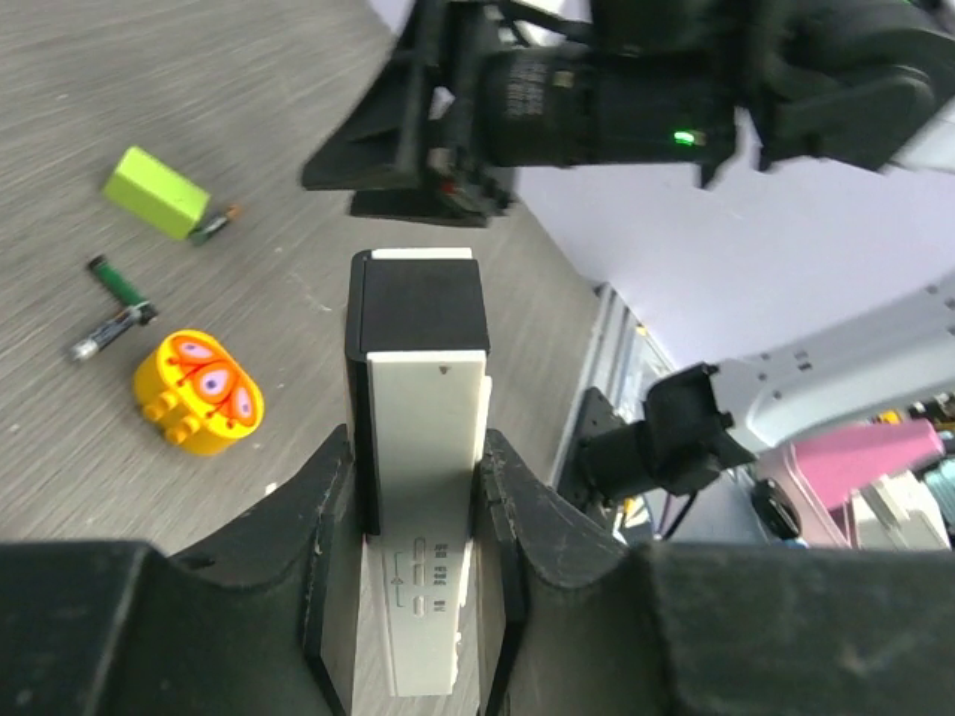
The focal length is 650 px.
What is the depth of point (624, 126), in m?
0.287
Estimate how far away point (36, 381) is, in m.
0.300
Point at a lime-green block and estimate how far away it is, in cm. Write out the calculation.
Pixel: (160, 197)
Opposite edges: (141, 219), (173, 172)
Span in the image = sqrt((173 - 141)**2 + (219 - 172)**2) = 57 px
Actual span ~ 3.3 cm
Distance from the camera = focal length * actual span / span in the image = 650 * 3.3 / 57 = 37.6 cm
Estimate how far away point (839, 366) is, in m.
0.444
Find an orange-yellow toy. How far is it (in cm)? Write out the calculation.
Pixel: (200, 399)
Opposite edges: (153, 352), (240, 439)
Span in the image = sqrt((240 - 153)**2 + (439 - 352)**2) = 123 px
Actual span ~ 6.0 cm
Distance from the camera = focal length * actual span / span in the image = 650 * 6.0 / 123 = 31.7 cm
